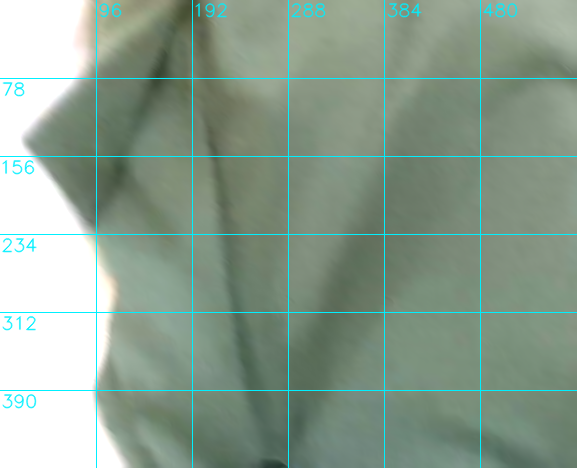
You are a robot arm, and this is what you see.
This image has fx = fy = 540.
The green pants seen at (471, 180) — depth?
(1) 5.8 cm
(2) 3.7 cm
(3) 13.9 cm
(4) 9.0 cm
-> (3)
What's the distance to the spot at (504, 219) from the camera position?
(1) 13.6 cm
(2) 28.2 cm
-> (1)
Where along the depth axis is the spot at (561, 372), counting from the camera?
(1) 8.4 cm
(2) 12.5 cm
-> (2)
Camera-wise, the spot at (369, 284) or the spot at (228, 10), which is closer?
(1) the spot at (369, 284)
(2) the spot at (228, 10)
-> (1)
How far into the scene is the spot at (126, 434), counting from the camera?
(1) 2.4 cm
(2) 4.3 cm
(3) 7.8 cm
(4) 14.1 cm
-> (4)
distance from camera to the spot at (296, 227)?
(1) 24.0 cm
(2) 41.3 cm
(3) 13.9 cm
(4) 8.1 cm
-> (3)
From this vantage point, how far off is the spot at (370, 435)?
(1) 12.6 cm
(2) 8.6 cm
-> (1)
